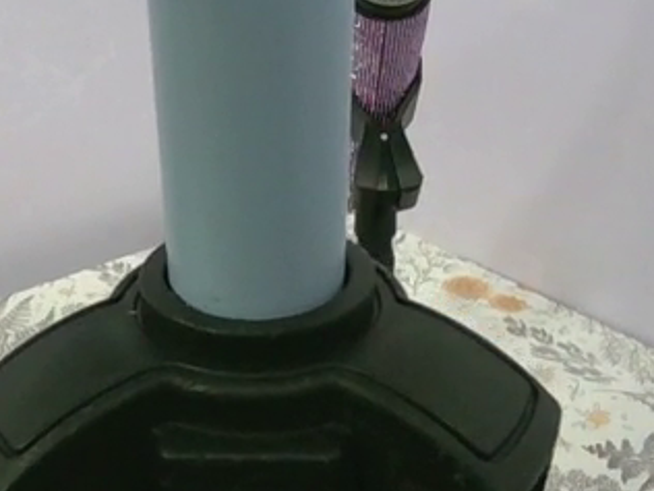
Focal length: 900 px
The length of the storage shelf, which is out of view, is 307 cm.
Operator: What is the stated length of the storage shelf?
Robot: 307 cm
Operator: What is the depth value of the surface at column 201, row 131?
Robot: It's roughly 8.4cm from the lens.
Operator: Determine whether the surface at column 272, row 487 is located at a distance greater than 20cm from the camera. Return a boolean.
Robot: false
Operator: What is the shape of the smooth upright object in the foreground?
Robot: A cylinder
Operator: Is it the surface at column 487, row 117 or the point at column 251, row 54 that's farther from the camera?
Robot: The surface at column 487, row 117 is further away.
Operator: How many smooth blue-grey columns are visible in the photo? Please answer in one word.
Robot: One
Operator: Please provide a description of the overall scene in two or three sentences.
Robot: A smooth blue-grey cylinder rises from a black fitting in the foreground. Behind it, a purple ribbed object with black parts stands near a surface covered in a pale botanical print. A plain, light-coloured background fills the rest of the view.
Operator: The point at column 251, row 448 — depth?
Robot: I'd estimate 8.5cm.
